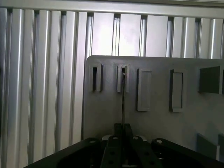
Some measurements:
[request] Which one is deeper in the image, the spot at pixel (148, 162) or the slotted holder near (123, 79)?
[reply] the slotted holder near (123, 79)
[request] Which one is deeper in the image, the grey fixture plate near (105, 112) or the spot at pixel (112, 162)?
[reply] the grey fixture plate near (105, 112)
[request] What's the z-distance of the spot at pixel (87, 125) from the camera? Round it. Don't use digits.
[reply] twenty centimetres
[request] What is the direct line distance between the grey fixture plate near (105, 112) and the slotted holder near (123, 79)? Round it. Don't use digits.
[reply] five centimetres
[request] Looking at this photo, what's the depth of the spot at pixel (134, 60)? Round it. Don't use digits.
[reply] twenty centimetres
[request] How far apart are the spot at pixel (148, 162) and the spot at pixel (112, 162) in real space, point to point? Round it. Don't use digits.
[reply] two centimetres
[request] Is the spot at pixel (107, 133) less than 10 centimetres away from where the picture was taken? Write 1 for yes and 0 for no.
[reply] 0
